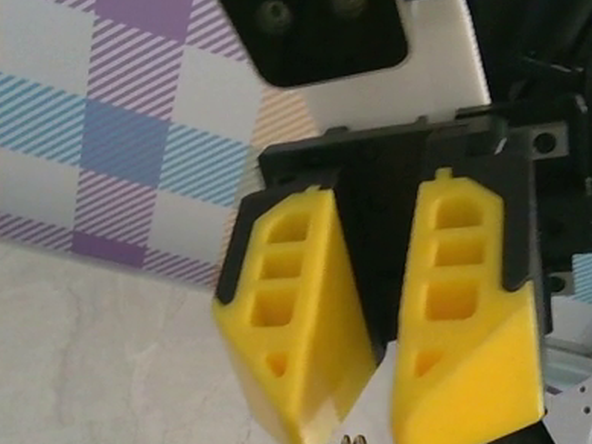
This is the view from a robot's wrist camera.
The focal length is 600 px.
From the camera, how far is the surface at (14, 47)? roughly 24.8 inches
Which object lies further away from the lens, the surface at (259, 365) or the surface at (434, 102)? the surface at (434, 102)
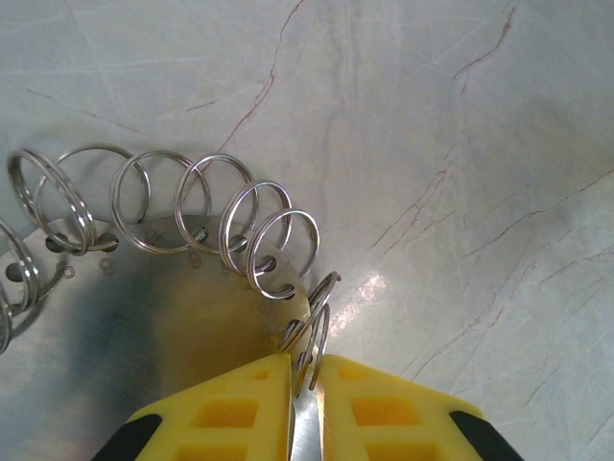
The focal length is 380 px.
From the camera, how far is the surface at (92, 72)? roughly 3.1 inches
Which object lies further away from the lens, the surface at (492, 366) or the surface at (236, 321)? the surface at (492, 366)
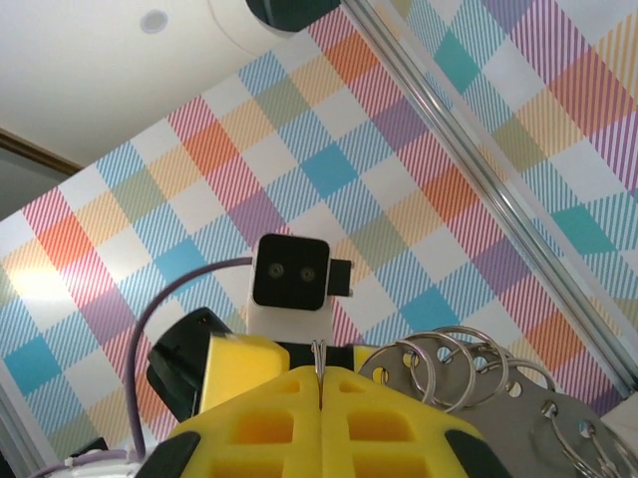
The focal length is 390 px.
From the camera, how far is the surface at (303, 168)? roughly 31.2 inches
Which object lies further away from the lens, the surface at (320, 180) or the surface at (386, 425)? the surface at (320, 180)
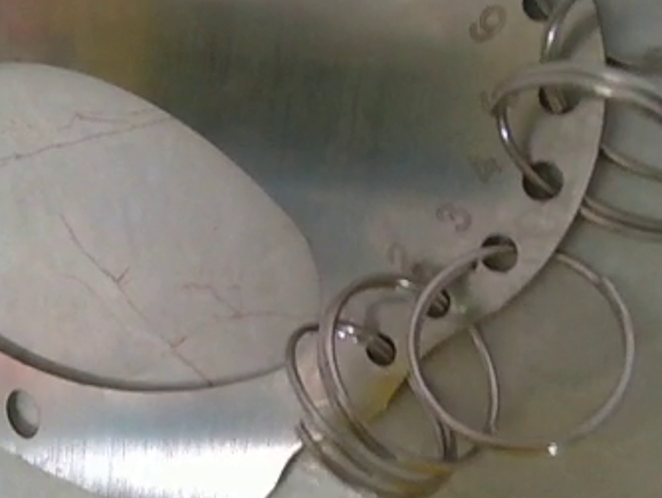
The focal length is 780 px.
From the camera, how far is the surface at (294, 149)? roughly 4.0 inches
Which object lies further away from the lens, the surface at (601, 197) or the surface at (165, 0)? the surface at (165, 0)
